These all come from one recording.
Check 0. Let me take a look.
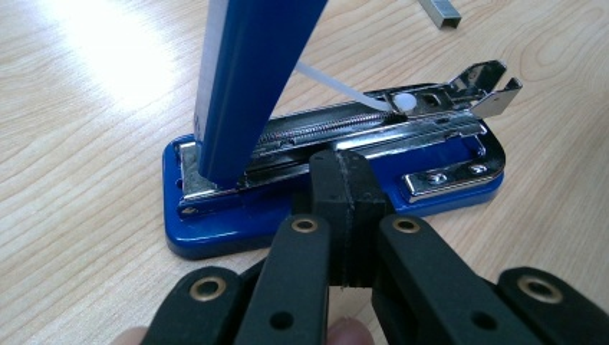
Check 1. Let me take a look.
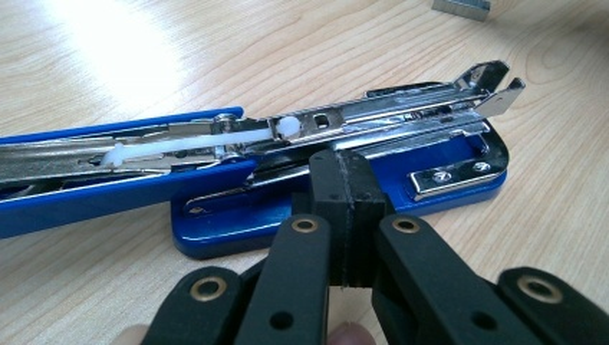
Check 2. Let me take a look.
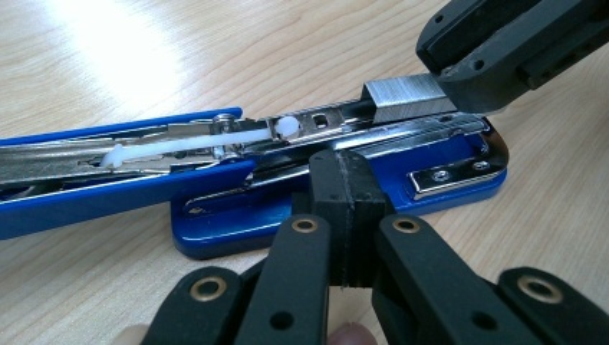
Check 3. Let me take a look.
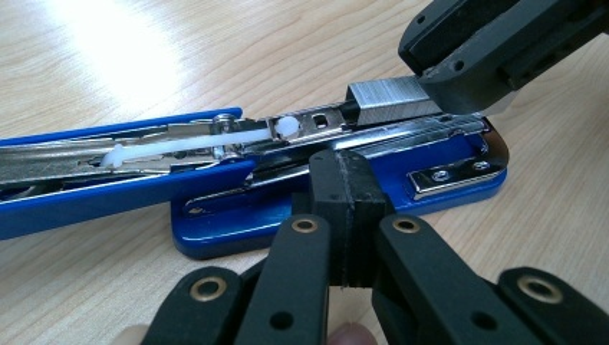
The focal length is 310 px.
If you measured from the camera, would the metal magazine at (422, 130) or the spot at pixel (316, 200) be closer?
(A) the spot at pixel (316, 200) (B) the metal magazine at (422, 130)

(A)

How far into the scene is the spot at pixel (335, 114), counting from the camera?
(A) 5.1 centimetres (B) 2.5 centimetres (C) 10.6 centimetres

(C)

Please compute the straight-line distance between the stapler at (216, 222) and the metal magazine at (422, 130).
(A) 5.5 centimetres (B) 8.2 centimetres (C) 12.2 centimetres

(B)

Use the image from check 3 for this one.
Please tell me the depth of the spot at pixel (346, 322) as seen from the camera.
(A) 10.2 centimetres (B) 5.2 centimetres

(A)

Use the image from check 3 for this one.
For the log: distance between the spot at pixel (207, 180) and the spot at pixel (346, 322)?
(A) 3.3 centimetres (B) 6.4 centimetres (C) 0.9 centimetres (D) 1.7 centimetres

(B)

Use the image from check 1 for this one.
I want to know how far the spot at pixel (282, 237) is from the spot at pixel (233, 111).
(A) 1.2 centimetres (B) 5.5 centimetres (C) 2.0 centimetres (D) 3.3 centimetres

(B)

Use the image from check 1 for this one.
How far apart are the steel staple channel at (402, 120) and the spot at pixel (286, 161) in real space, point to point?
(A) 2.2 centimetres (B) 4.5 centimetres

(B)

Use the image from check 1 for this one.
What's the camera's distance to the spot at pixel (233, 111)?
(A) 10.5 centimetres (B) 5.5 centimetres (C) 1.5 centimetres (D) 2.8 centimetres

(A)

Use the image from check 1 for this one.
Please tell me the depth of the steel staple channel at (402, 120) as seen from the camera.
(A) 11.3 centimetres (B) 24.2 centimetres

(A)

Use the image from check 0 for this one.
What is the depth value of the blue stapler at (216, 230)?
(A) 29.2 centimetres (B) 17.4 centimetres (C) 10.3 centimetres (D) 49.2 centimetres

(C)

